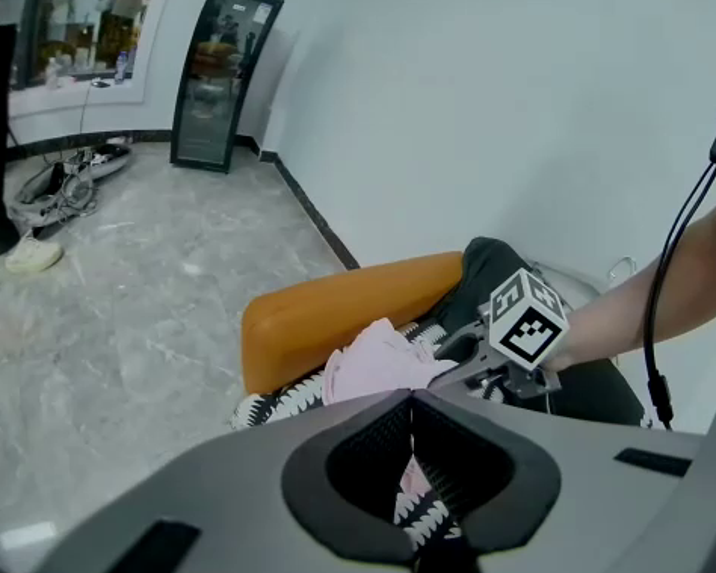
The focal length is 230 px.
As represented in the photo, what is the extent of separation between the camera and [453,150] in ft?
2.192

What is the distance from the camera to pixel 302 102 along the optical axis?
1306 mm

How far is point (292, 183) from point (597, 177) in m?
1.673

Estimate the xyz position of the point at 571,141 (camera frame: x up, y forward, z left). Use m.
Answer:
(0.413, 0.391, -0.571)

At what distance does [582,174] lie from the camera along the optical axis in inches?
15.54

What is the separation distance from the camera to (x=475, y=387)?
249mm

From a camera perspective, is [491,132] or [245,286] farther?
[245,286]

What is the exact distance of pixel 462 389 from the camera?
25.5 centimetres

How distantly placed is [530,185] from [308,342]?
707 millimetres

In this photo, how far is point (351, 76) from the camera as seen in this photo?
3.125ft

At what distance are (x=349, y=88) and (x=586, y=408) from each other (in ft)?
5.430

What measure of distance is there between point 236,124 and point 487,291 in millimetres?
1621

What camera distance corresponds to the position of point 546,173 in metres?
0.470

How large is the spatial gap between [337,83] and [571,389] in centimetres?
170.6

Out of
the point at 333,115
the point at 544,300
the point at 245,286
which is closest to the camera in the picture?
the point at 544,300

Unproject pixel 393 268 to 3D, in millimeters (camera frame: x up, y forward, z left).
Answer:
(37, 459, -71)

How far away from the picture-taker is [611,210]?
0.358 meters

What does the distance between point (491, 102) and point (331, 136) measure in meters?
0.872

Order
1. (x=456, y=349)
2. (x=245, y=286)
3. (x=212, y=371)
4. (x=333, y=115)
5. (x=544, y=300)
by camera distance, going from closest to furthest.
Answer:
(x=544, y=300)
(x=456, y=349)
(x=212, y=371)
(x=245, y=286)
(x=333, y=115)

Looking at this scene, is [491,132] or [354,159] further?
[354,159]

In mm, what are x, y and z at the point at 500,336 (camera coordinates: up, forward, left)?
(-53, 201, -143)

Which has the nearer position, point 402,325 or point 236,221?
point 402,325

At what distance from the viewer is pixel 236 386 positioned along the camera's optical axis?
27.53 inches
